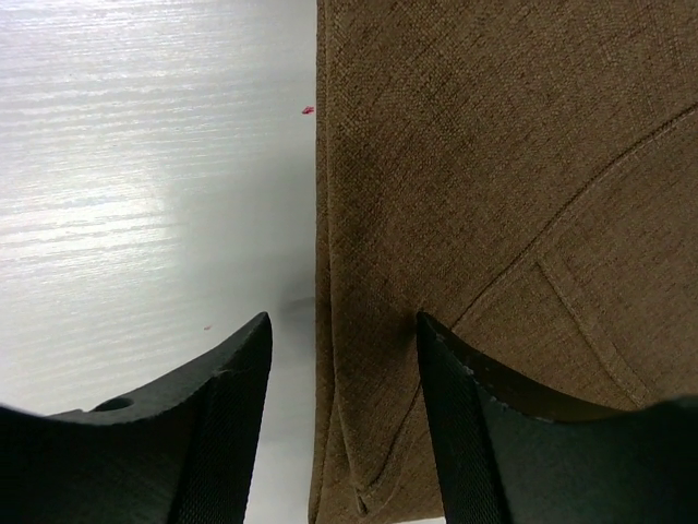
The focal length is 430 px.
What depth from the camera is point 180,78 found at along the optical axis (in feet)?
0.40

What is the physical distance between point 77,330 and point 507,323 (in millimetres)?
163

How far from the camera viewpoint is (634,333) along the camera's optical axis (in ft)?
0.66

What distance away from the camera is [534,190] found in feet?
0.51

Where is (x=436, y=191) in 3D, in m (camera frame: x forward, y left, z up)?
(0.146, -0.031, 0.024)

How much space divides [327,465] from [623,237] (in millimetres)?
160

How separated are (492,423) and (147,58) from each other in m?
0.12

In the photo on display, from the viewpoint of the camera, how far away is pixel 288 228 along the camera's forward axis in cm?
14.6

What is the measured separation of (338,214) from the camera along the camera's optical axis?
137 millimetres

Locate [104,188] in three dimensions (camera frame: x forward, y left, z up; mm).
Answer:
(128, 73, 23)

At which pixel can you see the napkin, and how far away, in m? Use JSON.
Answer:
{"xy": [491, 164], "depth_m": 0.147}

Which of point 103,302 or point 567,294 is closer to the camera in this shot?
point 103,302

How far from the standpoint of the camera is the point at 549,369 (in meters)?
0.20

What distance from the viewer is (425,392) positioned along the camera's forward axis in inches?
5.20

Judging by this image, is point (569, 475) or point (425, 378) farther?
point (425, 378)

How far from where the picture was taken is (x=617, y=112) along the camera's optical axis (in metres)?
0.15

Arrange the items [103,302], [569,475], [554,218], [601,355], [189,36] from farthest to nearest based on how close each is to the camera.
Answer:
[601,355], [554,218], [103,302], [189,36], [569,475]

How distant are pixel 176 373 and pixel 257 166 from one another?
0.230ft
